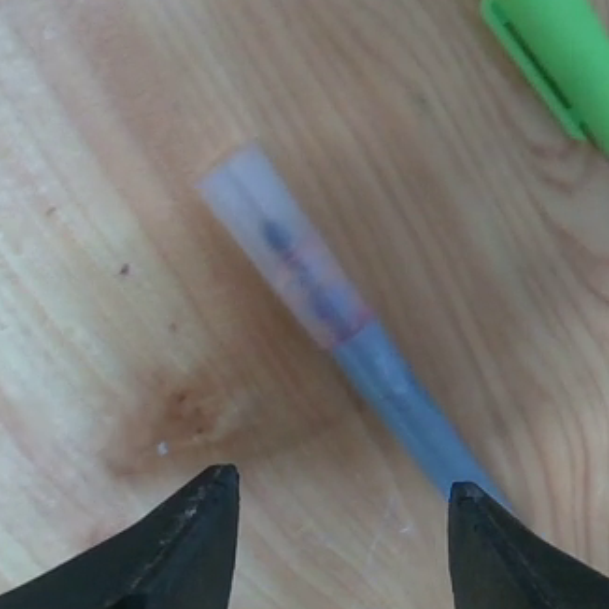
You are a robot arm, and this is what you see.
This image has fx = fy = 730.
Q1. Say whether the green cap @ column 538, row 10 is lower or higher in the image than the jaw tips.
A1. Higher

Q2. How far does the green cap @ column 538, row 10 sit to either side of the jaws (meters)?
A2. Right: 0.032 m

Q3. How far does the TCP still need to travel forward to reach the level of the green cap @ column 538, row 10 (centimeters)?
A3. 4.6 cm

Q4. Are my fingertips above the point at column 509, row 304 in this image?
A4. No

